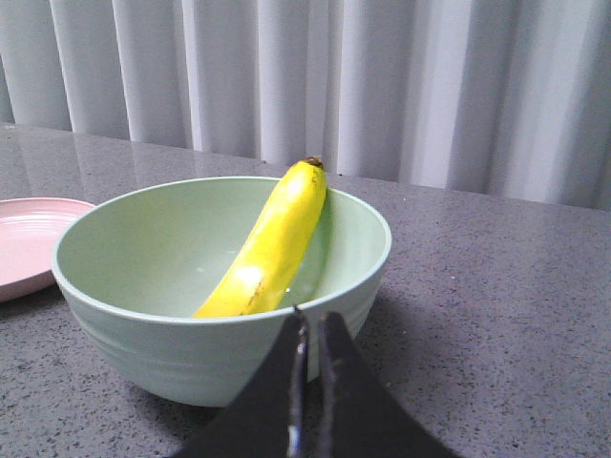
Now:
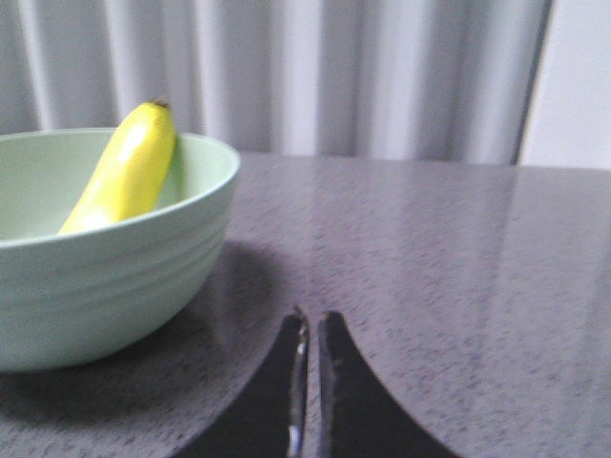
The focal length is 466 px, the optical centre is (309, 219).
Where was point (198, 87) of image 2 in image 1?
[334, 116]
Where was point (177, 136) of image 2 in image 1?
[327, 190]
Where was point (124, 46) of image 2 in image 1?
[272, 78]
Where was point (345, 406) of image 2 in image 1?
on the gripper
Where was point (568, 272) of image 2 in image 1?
out of view
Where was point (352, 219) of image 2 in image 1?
[489, 273]
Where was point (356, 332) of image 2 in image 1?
[497, 413]
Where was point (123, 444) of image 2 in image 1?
out of view
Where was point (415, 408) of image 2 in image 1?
out of view
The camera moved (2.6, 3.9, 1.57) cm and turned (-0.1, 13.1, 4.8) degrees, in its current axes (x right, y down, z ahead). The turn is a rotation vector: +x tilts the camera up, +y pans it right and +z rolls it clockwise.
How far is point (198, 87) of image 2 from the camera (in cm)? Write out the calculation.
In image 1: (334, 116)
Lens distortion: small
Corrected for the turn = (334, 116) rotated by (0.1, -13.1, -4.8) degrees = (218, 116)
Shift in y = 116 − 87 = 29 px
Pixels from centre = 116 − 219 = -103 px
Depth = (focal length × move down − pixels from centre × move ahead) / shift = (466 × 3.9 − (-103) × 1.57) / 29 = (1817.4 − (-161.71)) / 29 = 1979.11 / 29 = 68.2 cm
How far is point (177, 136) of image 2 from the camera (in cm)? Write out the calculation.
In image 1: (327, 190)
Lens distortion: small
Corrected for the turn = (327, 190) rotated by (0.1, -13.1, -4.8) degrees = (217, 192)
Shift in y = 192 − 136 = 56 px
Pixels from centre = 192 − 219 = -27 px
Depth = (focal length × move down − pixels from centre × move ahead) / shift = (466 × 3.9 − (-27) × 1.57) / 56 = (1817.4 − (-42.39)) / 56 = 1859.79 / 56 = 33.2 cm
